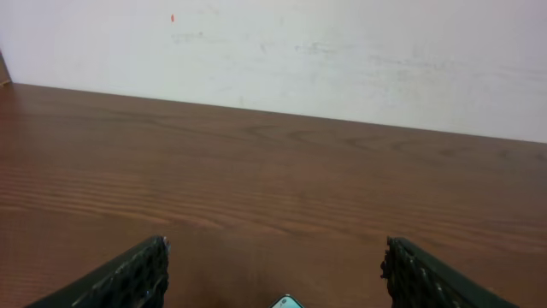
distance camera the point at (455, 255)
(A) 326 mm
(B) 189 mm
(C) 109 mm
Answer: A
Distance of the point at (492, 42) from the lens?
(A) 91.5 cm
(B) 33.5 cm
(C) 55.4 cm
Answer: C
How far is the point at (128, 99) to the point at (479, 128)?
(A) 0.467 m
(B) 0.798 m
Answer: B
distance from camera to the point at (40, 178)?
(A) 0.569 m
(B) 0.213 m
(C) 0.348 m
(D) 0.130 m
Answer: C
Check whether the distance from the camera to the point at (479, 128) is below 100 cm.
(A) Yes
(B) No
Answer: A
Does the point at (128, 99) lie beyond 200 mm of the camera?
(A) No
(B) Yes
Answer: B
